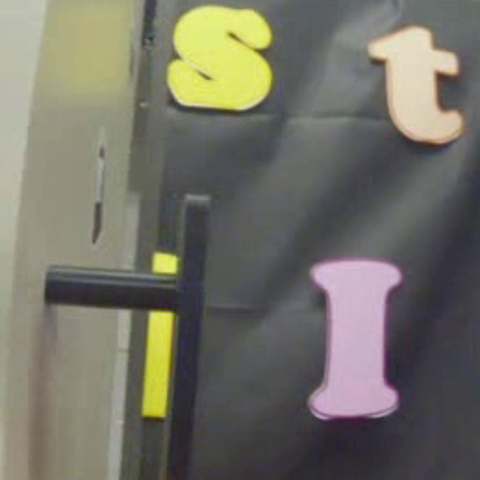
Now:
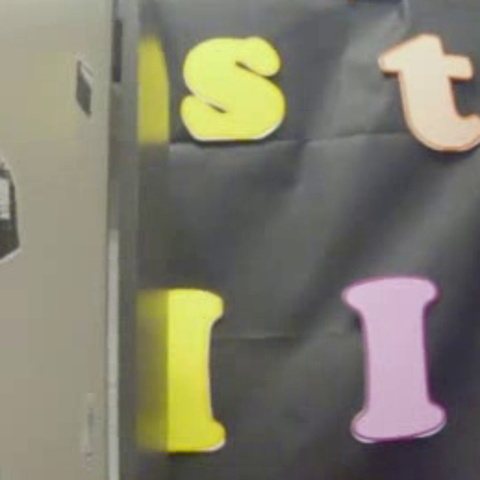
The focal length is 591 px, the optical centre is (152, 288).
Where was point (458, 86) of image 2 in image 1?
[442, 81]
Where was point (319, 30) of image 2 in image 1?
[313, 10]
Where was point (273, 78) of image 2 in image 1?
[262, 52]
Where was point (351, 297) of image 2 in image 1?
[318, 275]
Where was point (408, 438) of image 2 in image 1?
[362, 417]
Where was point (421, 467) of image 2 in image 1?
[370, 447]
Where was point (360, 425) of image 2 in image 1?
[317, 401]
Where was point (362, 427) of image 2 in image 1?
[319, 403]
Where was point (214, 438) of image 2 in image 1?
[173, 404]
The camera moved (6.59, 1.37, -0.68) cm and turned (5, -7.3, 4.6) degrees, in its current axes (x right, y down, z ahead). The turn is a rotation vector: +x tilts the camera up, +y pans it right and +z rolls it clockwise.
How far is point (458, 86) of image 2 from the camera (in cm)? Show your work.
In image 1: (442, 81)
Lens distortion: too large to triangulate
Depth ~ 84.5 cm
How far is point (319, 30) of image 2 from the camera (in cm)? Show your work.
In image 1: (313, 10)
Lens distortion: too large to triangulate
Depth ~ 93.6 cm
